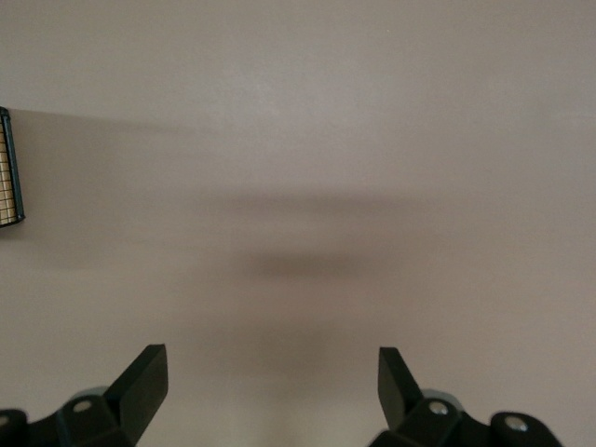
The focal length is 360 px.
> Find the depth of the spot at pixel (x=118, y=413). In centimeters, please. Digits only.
11.5
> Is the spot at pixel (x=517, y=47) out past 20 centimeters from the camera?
Yes
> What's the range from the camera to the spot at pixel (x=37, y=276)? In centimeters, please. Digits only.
53.6
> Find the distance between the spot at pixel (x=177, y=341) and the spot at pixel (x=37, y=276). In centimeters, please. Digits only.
22.9
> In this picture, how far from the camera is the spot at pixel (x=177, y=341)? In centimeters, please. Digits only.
56.4
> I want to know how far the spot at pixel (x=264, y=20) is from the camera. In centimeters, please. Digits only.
46.6
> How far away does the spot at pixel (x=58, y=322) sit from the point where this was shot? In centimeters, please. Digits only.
55.3
